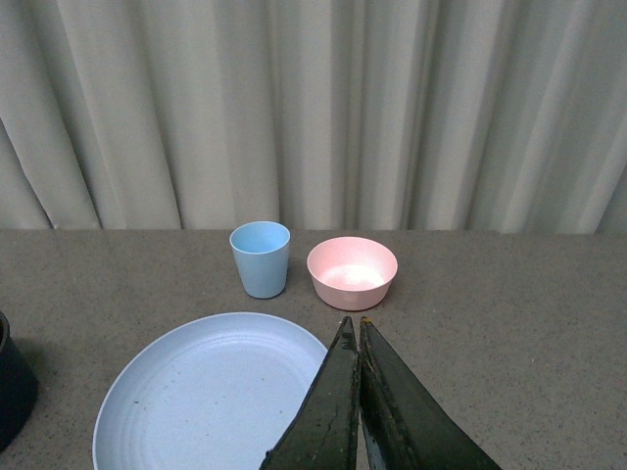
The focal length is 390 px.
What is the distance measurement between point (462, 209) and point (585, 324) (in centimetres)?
26.2

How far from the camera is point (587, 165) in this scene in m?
0.623

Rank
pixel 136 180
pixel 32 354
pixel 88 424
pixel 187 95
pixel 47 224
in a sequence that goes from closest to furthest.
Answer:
1. pixel 88 424
2. pixel 32 354
3. pixel 187 95
4. pixel 136 180
5. pixel 47 224

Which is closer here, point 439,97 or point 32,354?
point 32,354

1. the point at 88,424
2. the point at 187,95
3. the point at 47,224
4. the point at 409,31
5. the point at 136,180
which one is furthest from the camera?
the point at 47,224

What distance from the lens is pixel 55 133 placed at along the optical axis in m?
0.579

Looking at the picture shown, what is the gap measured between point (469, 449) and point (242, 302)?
1.560 feet

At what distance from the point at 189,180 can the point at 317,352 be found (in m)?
0.380

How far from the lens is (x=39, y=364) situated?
0.434 meters

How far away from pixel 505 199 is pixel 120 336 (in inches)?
24.39

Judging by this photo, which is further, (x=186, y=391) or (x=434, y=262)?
(x=434, y=262)

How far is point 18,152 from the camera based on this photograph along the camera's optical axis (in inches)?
22.96

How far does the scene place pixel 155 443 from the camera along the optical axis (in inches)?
13.73

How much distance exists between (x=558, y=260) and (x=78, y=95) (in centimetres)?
76.6

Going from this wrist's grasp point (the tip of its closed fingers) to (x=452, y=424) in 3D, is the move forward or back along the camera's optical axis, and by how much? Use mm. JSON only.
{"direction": "back", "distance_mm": 33}

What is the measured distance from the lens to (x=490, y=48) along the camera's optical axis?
52.9cm

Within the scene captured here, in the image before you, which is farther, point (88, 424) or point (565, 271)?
point (565, 271)

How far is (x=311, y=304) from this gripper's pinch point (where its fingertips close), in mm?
421

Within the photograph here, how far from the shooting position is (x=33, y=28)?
0.522 meters

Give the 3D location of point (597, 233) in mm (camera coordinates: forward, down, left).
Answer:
(670, -11, -491)

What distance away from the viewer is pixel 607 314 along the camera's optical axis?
49.6 centimetres

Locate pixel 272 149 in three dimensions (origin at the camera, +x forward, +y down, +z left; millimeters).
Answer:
(618, -143, 65)

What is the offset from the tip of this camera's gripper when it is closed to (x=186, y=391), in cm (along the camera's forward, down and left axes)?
(29.3, 13.1, 13.7)

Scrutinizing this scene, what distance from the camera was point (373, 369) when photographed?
0.263 feet

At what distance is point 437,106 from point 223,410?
51.7 centimetres

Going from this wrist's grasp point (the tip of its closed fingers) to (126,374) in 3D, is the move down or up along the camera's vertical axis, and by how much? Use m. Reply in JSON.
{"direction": "down", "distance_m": 0.111}

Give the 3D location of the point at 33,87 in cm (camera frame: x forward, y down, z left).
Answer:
(53.8, -21.2, 39.0)
